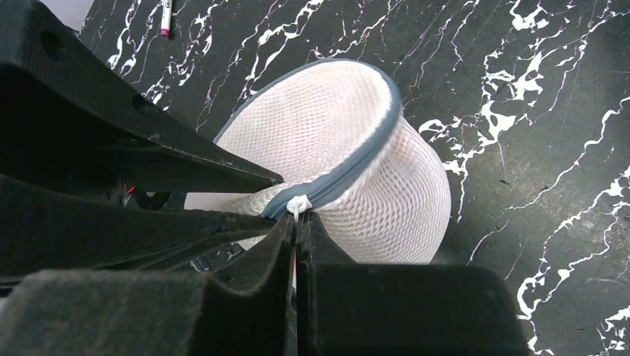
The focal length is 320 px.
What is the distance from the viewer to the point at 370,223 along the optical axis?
16.5cm

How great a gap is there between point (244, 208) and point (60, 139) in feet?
0.263

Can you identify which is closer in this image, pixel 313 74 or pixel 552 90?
pixel 313 74

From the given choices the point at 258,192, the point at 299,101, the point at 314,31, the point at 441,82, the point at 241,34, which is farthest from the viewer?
the point at 241,34

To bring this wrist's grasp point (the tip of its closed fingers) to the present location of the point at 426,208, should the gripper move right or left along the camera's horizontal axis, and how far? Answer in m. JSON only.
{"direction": "right", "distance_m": 0.075}

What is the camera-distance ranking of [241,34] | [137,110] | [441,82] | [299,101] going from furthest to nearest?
[241,34], [441,82], [299,101], [137,110]

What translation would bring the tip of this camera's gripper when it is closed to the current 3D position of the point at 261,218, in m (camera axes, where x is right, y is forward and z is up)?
(-0.017, 0.003, 0.000)

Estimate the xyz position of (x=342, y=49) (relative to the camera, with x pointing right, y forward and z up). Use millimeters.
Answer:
(28, 324, 133)

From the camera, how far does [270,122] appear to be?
21.4cm

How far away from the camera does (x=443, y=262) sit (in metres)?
0.271

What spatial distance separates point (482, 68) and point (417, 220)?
163mm

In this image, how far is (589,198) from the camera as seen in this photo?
9.09 inches

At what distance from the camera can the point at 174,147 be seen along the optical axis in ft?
0.396

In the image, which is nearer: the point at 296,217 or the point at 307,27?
the point at 296,217

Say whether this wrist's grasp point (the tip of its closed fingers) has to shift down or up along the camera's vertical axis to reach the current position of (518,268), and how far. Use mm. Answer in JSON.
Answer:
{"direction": "down", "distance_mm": 50}

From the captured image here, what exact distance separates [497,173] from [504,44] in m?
0.106

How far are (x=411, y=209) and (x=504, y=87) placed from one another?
0.509ft

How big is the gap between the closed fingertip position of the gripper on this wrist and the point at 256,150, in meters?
0.072

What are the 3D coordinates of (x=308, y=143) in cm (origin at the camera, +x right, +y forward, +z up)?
(-0.4, 19.8, 2.3)

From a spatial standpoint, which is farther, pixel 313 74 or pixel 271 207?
pixel 313 74

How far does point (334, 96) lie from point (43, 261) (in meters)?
0.167

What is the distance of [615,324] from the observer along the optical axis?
8.68 inches

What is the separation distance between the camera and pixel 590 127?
0.233 metres

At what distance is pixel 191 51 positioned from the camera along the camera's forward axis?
41.8cm

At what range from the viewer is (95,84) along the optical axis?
9.6cm

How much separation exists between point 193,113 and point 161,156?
316 millimetres

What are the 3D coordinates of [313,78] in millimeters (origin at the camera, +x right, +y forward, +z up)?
(-2, 215, 69)
